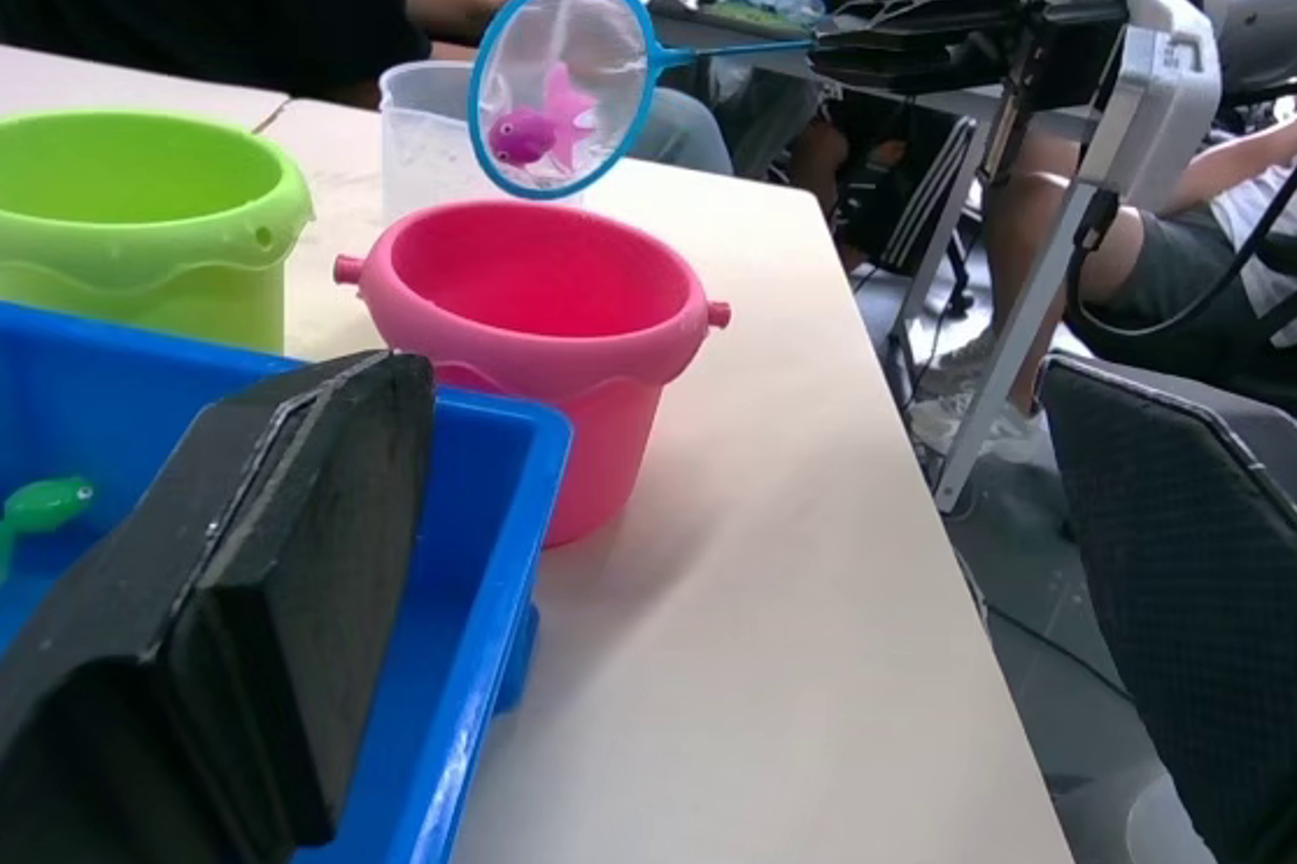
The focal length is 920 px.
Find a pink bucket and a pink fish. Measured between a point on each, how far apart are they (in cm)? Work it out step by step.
Pink bucket: pixel (532, 301), depth ≈ 33.2 cm
Pink fish: pixel (527, 133), depth ≈ 33.4 cm
Gap in the image plane ≈ 6.1 cm
Depth gap = 33.4 - 33.2 = 0.2 cm
Total distance = √(gap in the image plane² + depth gap²) = √(6.1² + 0.2²) = 6.1 cm
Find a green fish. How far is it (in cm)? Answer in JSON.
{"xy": [40, 506], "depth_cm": 25.1}
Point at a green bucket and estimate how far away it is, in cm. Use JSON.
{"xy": [108, 234], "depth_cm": 26.2}
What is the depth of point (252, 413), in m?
0.071
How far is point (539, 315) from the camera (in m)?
0.335
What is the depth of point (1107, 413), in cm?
8.7
